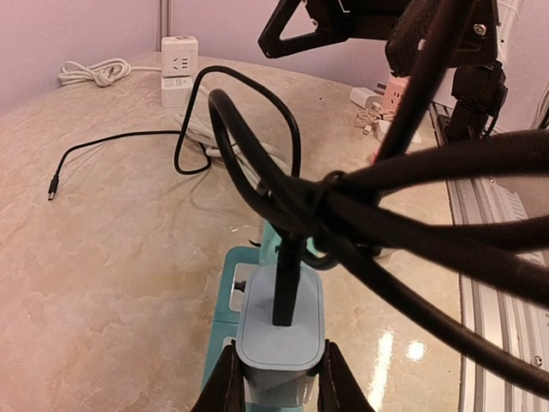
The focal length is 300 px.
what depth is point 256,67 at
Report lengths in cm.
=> 62.6 cm
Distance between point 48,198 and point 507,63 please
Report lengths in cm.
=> 84.9 cm
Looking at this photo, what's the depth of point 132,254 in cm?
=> 21.1 cm
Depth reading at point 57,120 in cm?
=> 37.0 cm
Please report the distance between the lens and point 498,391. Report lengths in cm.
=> 14.4 cm
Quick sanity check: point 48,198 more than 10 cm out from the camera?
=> yes
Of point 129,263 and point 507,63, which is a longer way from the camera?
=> point 507,63
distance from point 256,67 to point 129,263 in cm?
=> 55.2 cm
